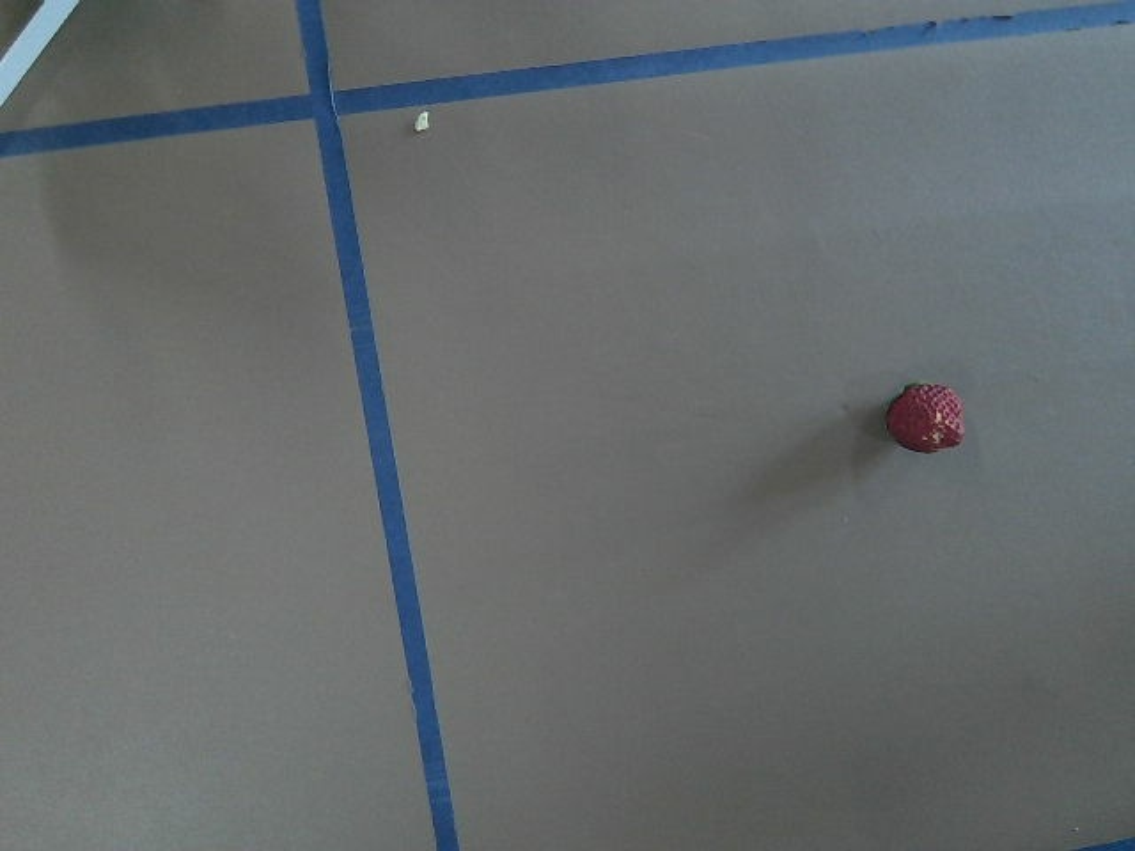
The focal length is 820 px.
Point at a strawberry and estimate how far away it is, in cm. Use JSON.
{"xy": [924, 417], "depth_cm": 34.6}
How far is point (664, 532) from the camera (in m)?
0.370
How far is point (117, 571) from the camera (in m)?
0.351
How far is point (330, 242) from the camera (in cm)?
34.6
